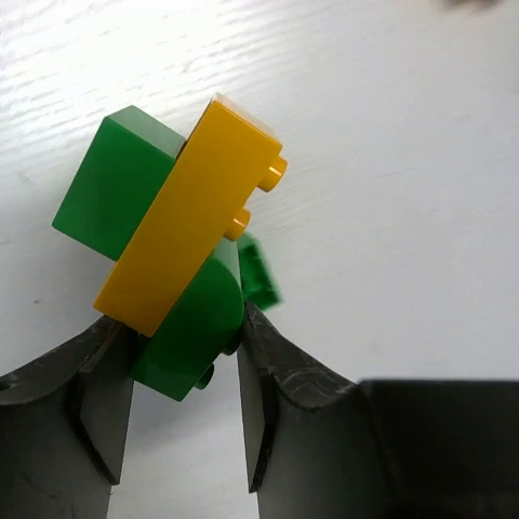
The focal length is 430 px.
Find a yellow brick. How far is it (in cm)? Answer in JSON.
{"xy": [228, 157], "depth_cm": 9.9}
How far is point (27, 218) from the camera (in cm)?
17.5
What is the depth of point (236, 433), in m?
0.228
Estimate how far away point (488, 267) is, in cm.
23.2
